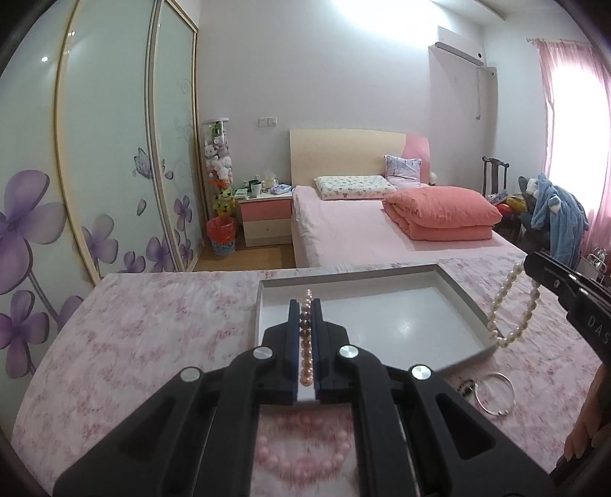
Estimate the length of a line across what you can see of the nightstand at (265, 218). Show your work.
Actual span ≈ 45.5 cm
Edges: (264, 193), (268, 244)
Apparent span = √((268 − 264)² + (244 − 193)²) = 51 px
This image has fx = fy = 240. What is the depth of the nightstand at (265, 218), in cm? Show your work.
Distance from the camera = focal length × actual span / apparent span = 240 × 45.5 / 51 = 214.1 cm
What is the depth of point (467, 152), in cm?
218.5
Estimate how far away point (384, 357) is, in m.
0.261
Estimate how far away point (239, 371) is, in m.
0.067
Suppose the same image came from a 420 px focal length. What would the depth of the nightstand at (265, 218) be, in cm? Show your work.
Distance from the camera = focal length × actual span / apparent span = 420 × 45.5 / 51 = 374.7 cm
